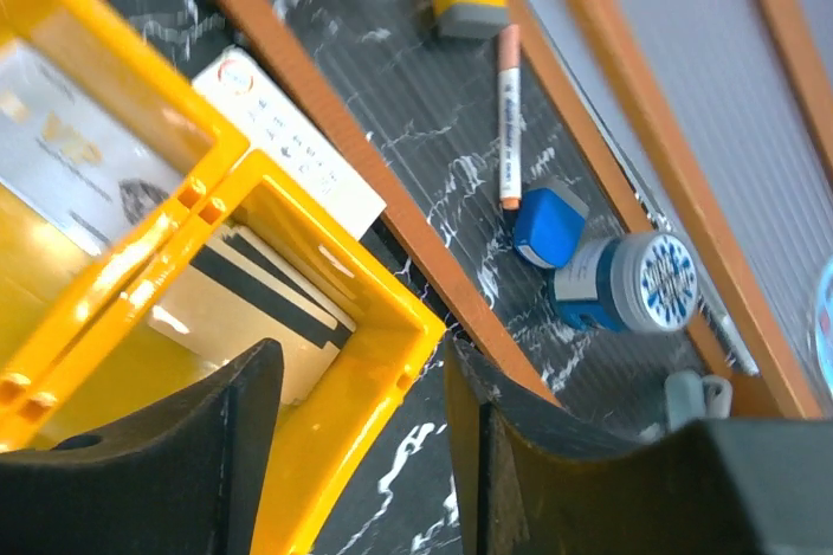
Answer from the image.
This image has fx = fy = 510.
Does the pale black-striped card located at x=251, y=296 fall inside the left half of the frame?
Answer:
yes
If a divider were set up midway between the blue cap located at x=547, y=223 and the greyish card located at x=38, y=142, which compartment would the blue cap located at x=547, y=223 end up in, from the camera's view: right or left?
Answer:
right
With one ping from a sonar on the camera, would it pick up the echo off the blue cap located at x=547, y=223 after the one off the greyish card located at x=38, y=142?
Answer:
yes
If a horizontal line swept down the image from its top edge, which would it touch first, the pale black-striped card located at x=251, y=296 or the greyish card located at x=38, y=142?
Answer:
the greyish card
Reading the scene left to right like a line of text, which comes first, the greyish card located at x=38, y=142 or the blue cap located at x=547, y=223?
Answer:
the greyish card
